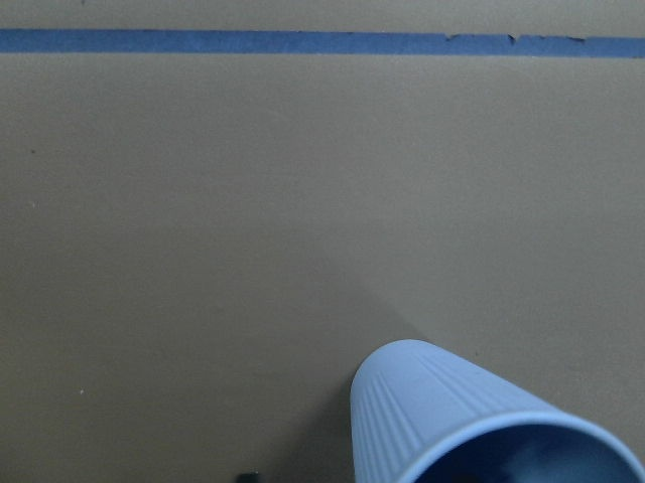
Question: depth from camera for the spot at 407,294
A: 15 cm
B: 23 cm
C: 35 cm
D: 53 cm
Answer: B

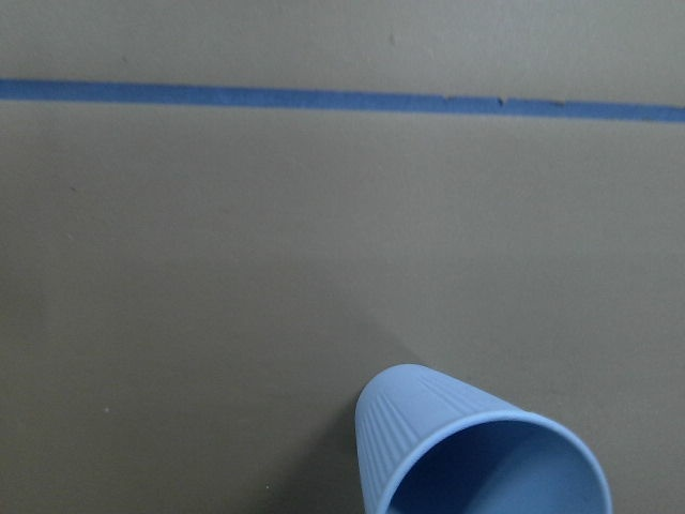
Question: depth from camera for the spot at 306,333
A: 41 cm
B: 26 cm
Answer: B

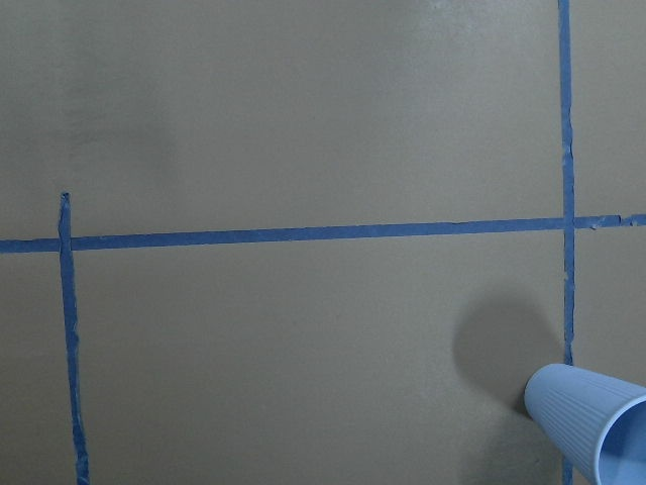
Question: depth from camera for the spot at 558,329
A: 182 cm
B: 85 cm
C: 40 cm
D: 19 cm
Answer: C

